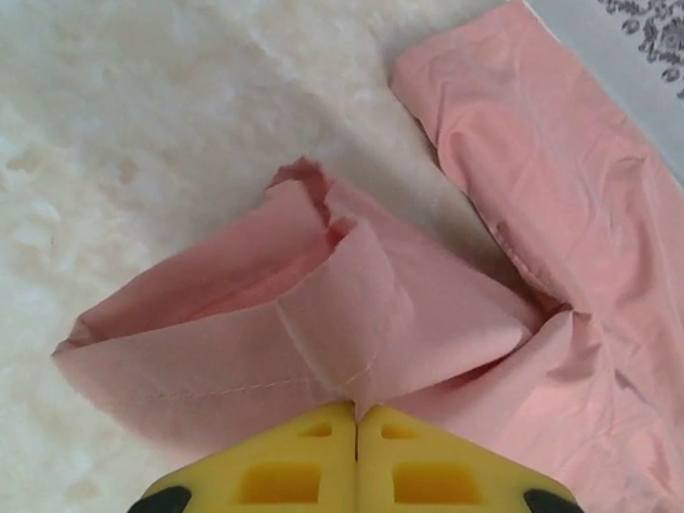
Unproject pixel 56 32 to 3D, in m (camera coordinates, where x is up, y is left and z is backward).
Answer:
(0.121, 0.154, -0.287)

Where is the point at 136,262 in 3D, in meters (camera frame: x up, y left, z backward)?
(-0.003, 0.107, -0.282)

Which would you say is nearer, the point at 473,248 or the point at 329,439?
the point at 329,439

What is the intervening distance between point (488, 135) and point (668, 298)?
19.2cm

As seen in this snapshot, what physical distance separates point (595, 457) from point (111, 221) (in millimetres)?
334

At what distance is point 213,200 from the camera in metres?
0.31

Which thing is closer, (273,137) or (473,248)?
(273,137)

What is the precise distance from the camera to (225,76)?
0.33m

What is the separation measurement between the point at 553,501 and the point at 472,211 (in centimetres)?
34.3

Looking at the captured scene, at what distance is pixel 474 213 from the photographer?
39.3 centimetres

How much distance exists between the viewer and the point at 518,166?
383mm

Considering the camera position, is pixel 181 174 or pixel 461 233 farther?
pixel 461 233

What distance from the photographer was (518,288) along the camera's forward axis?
0.39 metres

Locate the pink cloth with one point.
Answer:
(335, 313)

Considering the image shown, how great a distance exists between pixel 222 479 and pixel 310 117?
0.30m

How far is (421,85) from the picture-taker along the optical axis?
1.197 ft

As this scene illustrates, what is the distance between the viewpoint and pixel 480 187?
0.38 meters

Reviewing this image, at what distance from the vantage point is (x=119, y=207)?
11.17 inches
